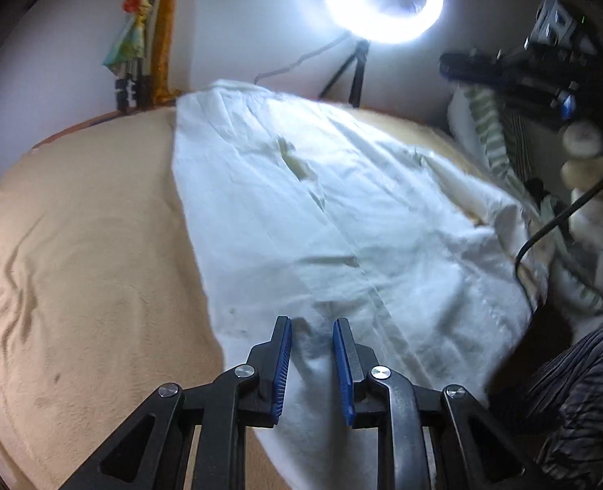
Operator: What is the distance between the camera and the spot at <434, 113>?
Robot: ~0.772 metres
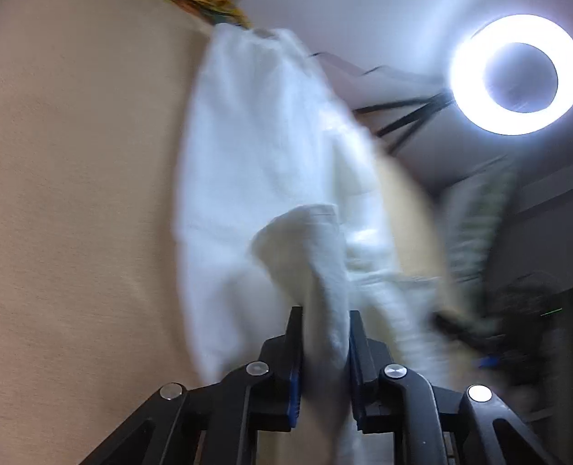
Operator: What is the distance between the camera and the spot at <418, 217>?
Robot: ~0.613 metres
